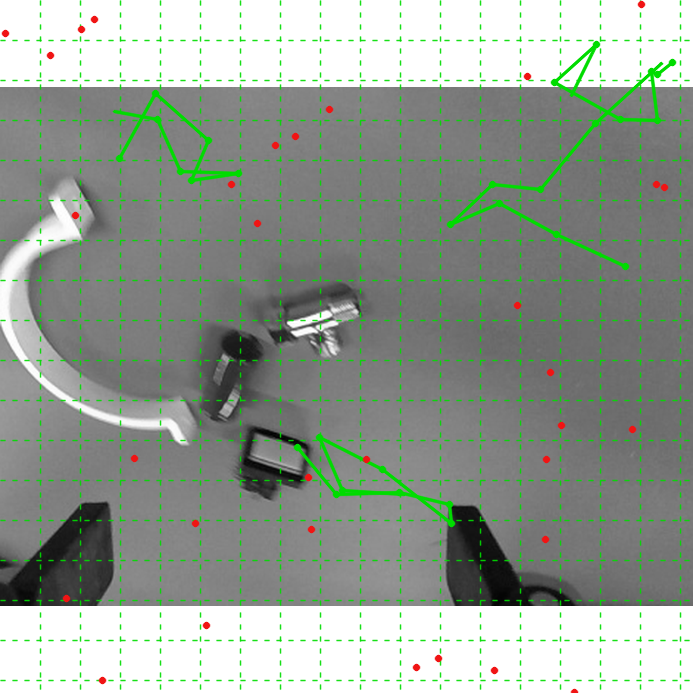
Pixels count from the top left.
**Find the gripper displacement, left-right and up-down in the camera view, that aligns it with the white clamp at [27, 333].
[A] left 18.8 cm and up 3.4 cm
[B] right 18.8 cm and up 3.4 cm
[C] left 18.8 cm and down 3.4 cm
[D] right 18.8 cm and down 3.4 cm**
A

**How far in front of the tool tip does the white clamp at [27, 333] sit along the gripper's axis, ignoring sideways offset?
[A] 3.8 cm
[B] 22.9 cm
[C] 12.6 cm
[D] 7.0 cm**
B

